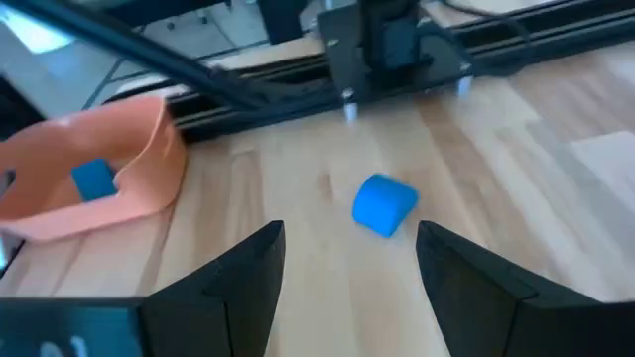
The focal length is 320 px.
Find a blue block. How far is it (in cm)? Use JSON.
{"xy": [383, 206], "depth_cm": 21.1}
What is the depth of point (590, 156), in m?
0.227
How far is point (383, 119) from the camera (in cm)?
30.6
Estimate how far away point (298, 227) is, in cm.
23.9
